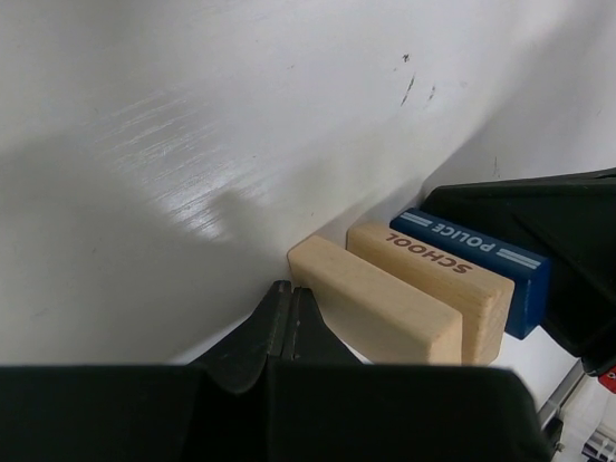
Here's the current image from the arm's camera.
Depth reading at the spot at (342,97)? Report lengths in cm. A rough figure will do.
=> 14
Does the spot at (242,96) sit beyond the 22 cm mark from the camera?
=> no
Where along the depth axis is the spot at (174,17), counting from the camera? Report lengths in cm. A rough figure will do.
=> 10
